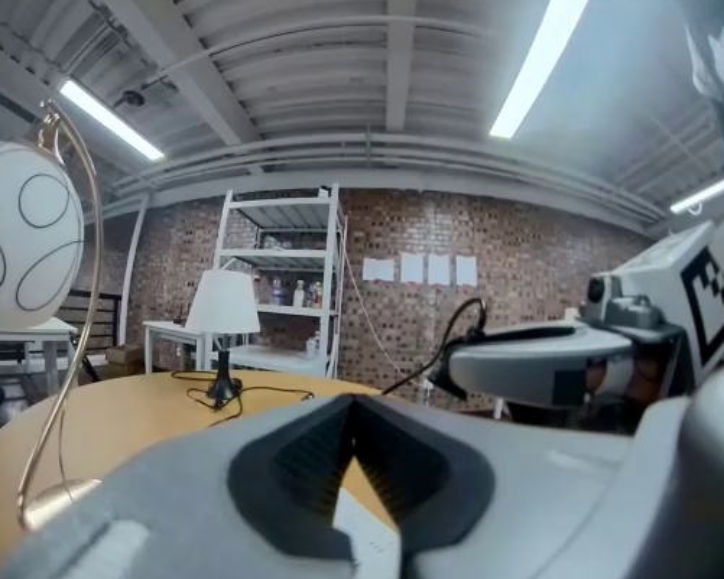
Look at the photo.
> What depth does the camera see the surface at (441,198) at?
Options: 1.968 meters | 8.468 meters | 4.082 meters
1.968 meters
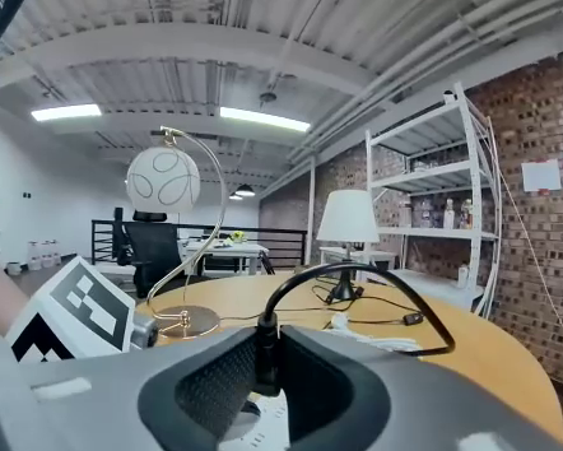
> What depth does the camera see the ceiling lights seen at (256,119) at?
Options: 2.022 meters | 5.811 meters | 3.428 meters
2.022 meters
